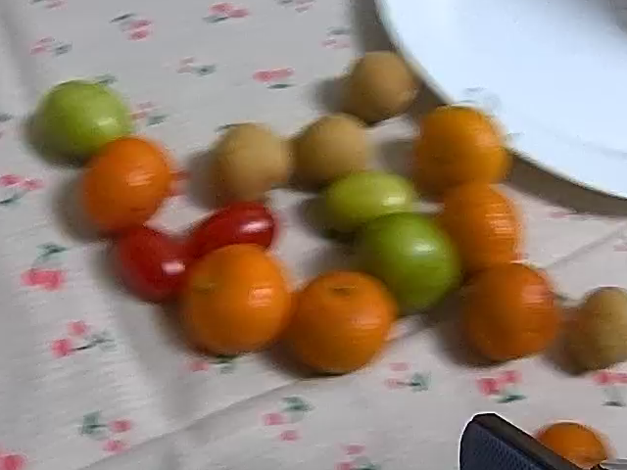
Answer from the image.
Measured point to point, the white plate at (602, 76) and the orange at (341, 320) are 20.9 cm apart.
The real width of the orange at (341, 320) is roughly 2.9 cm.
